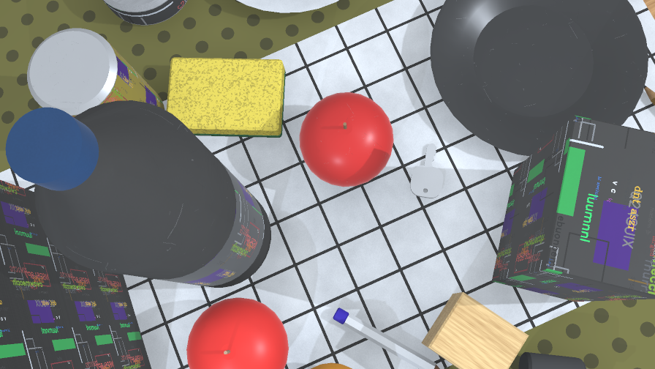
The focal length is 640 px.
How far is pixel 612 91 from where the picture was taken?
1.782 feet

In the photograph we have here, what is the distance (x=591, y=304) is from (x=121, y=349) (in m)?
0.37

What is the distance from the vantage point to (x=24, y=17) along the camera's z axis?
0.60 m

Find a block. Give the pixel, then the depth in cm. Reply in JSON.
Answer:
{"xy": [474, 335], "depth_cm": 46.6}

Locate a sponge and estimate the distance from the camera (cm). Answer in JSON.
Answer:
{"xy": [228, 96], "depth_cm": 54.7}

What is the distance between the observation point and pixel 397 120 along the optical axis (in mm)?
562

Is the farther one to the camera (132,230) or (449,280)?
(449,280)

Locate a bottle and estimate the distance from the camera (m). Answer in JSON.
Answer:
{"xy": [138, 195], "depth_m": 0.285}

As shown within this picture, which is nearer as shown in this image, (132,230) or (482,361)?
(132,230)

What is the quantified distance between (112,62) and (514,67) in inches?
13.14

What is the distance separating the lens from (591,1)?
559 millimetres

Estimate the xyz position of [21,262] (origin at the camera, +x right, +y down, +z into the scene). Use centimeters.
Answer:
(-18.3, 4.7, 38.4)

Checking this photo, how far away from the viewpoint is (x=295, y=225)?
0.55 meters

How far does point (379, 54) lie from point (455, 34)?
68 mm

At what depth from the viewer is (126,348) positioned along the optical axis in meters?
0.49

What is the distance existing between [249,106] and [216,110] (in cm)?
2.9

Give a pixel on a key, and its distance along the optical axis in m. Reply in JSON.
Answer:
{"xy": [427, 176], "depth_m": 0.547}

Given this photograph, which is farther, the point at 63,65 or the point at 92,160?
the point at 63,65

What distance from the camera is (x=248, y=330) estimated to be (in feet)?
1.53

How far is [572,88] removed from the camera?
0.55 meters

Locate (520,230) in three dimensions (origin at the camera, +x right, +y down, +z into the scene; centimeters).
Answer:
(14.1, 3.3, 46.8)
